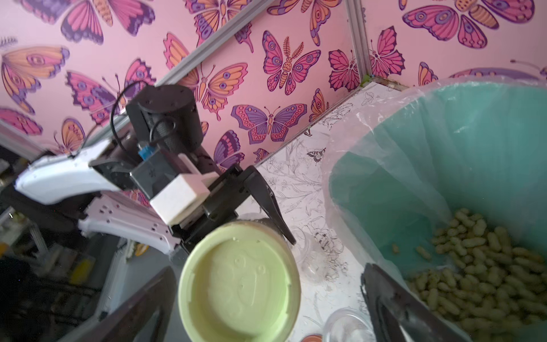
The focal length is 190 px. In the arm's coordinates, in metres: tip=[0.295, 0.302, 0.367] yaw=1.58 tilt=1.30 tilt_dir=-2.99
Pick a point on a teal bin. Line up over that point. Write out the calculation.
Teal bin: pixel (473, 142)
Going straight down, the gripper lands at: (299, 297)
Gap right in the image ≈ 0.202 m
Gap up in the image ≈ 0.160 m
Image right, in the arm's axes = (cos(yaw), sin(yaw)) = (cos(1.58), sin(1.58)) = (-0.009, 1.000)
Image up, in the arm's axes = (-sin(yaw), cos(yaw)) = (-1.000, -0.009)
Move = gap right × image right + gap up × image up = 0.202 × (-0.009, 1.000) + 0.160 × (-1.000, -0.009) = (-0.162, 0.201) m
Goal = tip + move = (0.295, 0.302) + (-0.162, 0.201) = (0.133, 0.503) m
Distance to move = √((-0.162)² + 0.201²) = 0.258 m
Lined up already (within 0.02 m)? 0.258 ≥ 0.02, so no
